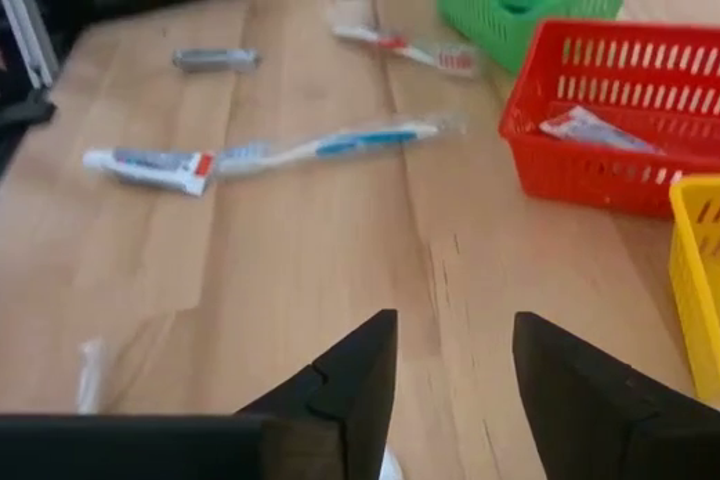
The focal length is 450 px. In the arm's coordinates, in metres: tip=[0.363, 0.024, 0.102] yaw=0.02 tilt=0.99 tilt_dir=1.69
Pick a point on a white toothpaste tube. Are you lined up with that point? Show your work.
White toothpaste tube: at (169, 170)
Where the gripper would land, going straight down: (486, 440)
Error right in the image ≈ -0.213 m
Error up in the image ≈ 0.188 m
Image right, in the arm's axes = (cos(yaw), sin(yaw)) = (cos(0.02), sin(0.02)) = (1.000, 0.020)
Image up, in the arm's axes = (-sin(yaw), cos(yaw)) = (-0.020, 1.000)
Move = error right × image right + error up × image up = -0.213 × (1.000, 0.020) + 0.188 × (-0.020, 1.000) = (-0.217, 0.184) m
New position = tip + move = (0.363, 0.024) + (-0.217, 0.184) = (0.146, 0.208) m
Distance to move = √((-0.217)² + 0.184²) = 0.285 m
Lined up (within 0.02 m)? 0.285 ≥ 0.02, so no
